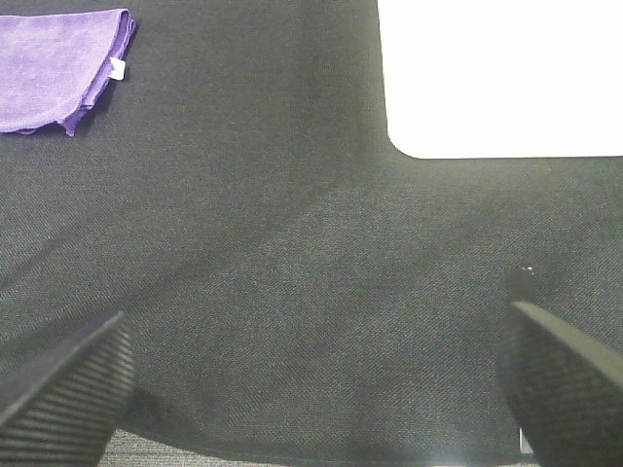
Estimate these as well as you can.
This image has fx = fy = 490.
1. depth of point (10, 334)
[centimeters]
35.9
2. Check whether the distance from the camera to point (471, 325) exceeds 80 cm. Reply YES or NO.
NO
3. I wonder if point (135, 127) is further away from the camera than point (433, 249). Reply YES or NO.
YES
4. Point (165, 58) vs point (244, 338): is the first one nearer the camera? Reply YES or NO.
NO
5. Quick check: how far is point (433, 249) from point (10, 334) (centimeters)?
32.2
6. depth of point (334, 69)
[centimeters]
50.1
